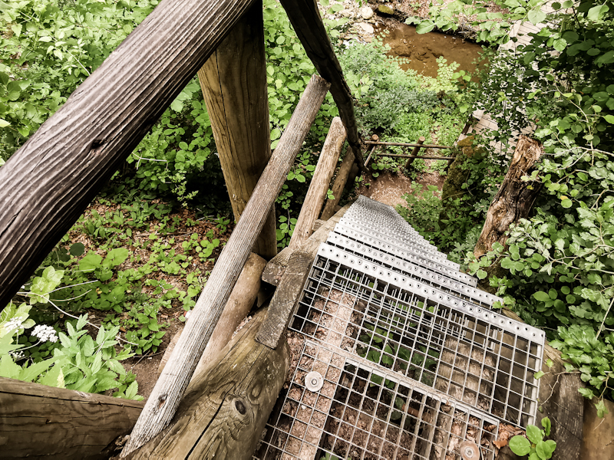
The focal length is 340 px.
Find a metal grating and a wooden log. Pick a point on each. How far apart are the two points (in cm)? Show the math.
Metal grating: pixel (424, 335), depth ≈ 106.9 cm
Wooden log: pixel (318, 184), depth ≈ 190.4 cm
Difference across the image ≈ 66.0 cm
Depth difference = 190.4 - 106.9 = 83.5 cm
Distance = √(difference across the image² + depth difference²) = √(66.0² + 83.5²) = 106.4 cm
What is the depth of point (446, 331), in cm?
100.3
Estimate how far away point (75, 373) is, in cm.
102.2
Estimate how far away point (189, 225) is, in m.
2.26
